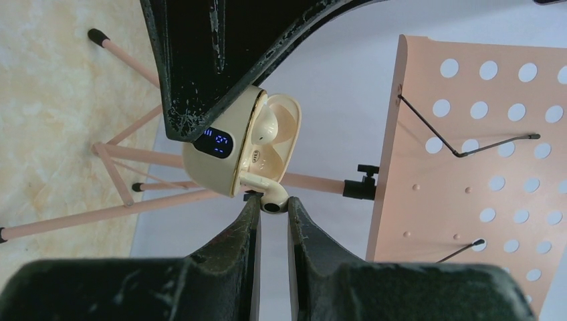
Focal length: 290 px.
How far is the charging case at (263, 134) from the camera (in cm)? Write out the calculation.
Physical span ≈ 6.1 cm
Edges: (203, 186), (298, 104)
Span in the image = √((298 − 203)² + (186 − 104)²) = 125 px
Depth = focal length × physical span / span in the image = 290 × 6.1 / 125 = 14.2 cm
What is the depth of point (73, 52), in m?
0.400
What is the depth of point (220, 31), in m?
0.100
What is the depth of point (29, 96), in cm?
34.9
